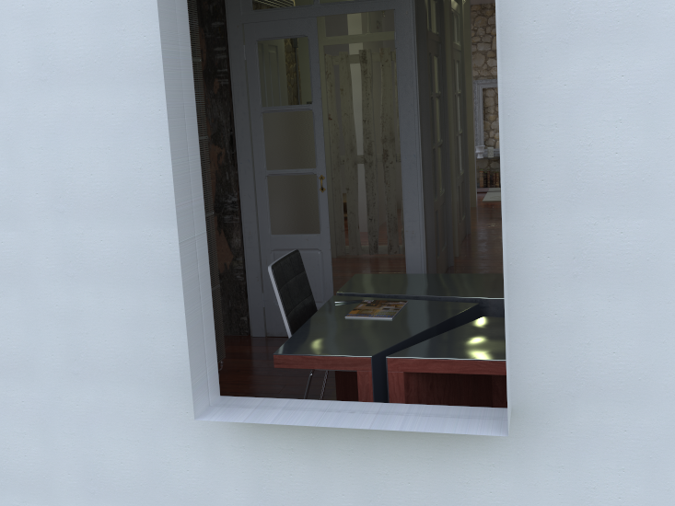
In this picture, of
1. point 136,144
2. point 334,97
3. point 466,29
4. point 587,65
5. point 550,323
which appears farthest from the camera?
point 466,29

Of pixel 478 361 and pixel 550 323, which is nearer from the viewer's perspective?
pixel 550 323

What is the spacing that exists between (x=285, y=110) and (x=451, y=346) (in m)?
2.74

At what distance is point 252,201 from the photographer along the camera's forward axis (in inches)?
222

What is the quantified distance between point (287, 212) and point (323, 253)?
375 millimetres

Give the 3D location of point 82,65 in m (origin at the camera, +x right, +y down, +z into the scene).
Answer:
(-0.83, -0.61, 2.62)

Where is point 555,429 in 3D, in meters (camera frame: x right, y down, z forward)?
(0.65, 0.52, 2.47)

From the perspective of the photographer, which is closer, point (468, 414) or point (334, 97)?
point (468, 414)

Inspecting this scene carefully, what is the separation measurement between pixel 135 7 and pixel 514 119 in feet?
4.02

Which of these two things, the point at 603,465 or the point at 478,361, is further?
the point at 478,361

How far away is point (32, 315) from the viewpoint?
2.86 meters

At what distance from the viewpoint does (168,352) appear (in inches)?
108

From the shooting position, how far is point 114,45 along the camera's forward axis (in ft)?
8.47

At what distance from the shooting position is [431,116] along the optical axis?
649 cm

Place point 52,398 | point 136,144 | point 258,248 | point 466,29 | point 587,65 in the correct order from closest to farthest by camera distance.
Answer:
1. point 587,65
2. point 136,144
3. point 52,398
4. point 258,248
5. point 466,29

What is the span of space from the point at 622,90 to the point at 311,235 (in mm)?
3504

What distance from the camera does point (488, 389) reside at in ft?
11.7

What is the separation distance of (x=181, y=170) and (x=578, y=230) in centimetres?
118

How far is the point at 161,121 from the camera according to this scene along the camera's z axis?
2.59m

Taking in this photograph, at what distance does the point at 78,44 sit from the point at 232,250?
10.6 feet

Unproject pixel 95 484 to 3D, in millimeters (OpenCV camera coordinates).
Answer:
(-867, 828, 2926)

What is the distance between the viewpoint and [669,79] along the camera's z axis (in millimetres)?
2204

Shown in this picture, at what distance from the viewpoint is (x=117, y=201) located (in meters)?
2.69
